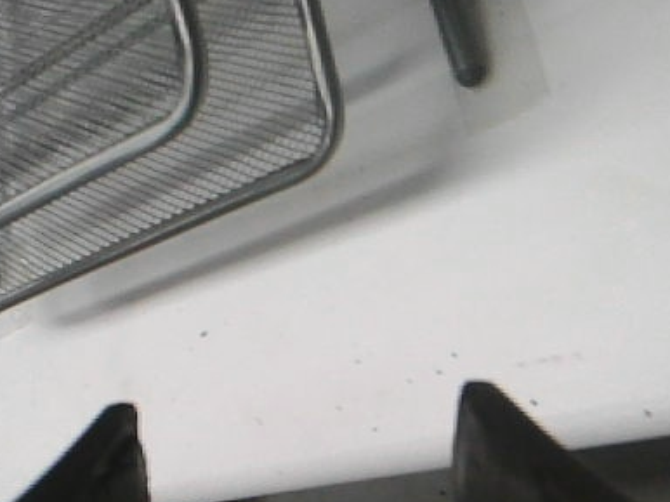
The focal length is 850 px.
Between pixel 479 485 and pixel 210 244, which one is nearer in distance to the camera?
pixel 479 485

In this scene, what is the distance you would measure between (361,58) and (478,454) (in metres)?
0.243

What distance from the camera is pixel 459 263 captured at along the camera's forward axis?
11.35 inches

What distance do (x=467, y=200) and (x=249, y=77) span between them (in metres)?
0.109

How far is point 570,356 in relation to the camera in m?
0.263

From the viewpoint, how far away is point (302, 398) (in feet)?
1.047

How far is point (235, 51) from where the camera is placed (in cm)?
34.7

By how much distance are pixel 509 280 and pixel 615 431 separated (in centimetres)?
5.4

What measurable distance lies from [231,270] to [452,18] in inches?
5.23

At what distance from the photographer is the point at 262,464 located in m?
0.326

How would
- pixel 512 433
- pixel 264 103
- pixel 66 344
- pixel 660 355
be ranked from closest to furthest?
1. pixel 512 433
2. pixel 660 355
3. pixel 264 103
4. pixel 66 344

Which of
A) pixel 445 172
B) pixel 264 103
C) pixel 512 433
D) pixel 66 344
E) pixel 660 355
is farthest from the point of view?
pixel 66 344

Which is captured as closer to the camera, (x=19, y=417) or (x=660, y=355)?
(x=660, y=355)

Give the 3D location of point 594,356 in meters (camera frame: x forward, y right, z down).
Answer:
(0.259, 0.076, 0.031)

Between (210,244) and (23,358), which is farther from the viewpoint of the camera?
(23,358)

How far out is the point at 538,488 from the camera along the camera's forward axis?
0.280 feet

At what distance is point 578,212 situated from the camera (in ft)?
0.874

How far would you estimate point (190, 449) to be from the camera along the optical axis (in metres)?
0.350

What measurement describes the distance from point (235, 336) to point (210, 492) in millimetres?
62

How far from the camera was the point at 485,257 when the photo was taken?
0.283 m

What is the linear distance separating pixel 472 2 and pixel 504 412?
0.730 feet

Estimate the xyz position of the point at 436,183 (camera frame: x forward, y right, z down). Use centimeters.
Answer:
(29.7, 3.5, -2.3)

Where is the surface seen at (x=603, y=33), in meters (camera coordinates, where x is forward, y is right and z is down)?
(0.269, 0.083, -0.067)
